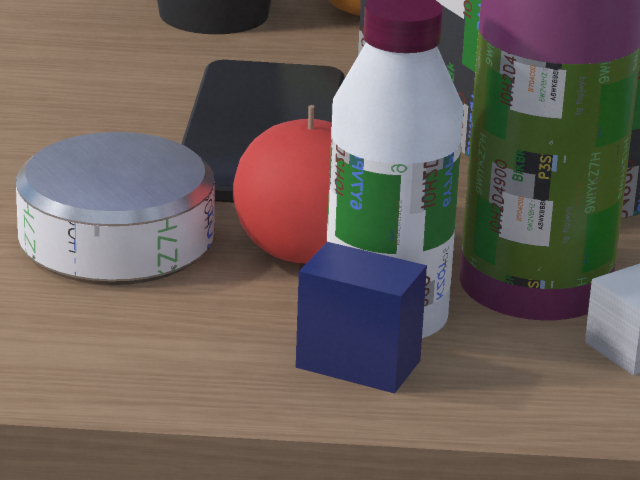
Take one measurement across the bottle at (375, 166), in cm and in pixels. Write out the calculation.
Physical span ≈ 5.0 cm
Edges: (330, 164), (458, 170)
Span in the image = √((458 - 330)² + (170 - 164)²) = 128 px
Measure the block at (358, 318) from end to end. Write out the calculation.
Physical span ≈ 5.1 cm
Edges: (344, 379), (374, 253)
Span in the image = √((374 - 344)² + (379 - 253)²) = 130 px
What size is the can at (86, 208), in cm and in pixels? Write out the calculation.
Physical span ≈ 8.3 cm
Edges: (17, 208), (213, 208)
Span in the image = 213 - 17 = 196 px
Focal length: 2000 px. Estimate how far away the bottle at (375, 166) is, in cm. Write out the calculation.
Depth = focal length × physical span / span in the image = 2000 × 5.0 / 128 = 78.1 cm
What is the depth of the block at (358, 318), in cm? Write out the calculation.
Depth = focal length × physical span / span in the image = 2000 × 5.1 / 130 = 78.5 cm
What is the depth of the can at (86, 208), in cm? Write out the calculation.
Depth = focal length × physical span / span in the image = 2000 × 8.3 / 196 = 84.7 cm
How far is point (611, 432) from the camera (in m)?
0.757
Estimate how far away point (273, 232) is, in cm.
83.9
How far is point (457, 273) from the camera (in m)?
0.863
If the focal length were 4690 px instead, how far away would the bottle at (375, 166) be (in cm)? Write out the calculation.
Depth = focal length × physical span / span in the image = 4690 × 5.0 / 128 = 183.2 cm
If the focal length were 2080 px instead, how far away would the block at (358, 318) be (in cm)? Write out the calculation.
Depth = focal length × physical span / span in the image = 2080 × 5.1 / 130 = 81.6 cm
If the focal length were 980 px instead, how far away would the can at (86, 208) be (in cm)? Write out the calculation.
Depth = focal length × physical span / span in the image = 980 × 8.3 / 196 = 41.5 cm
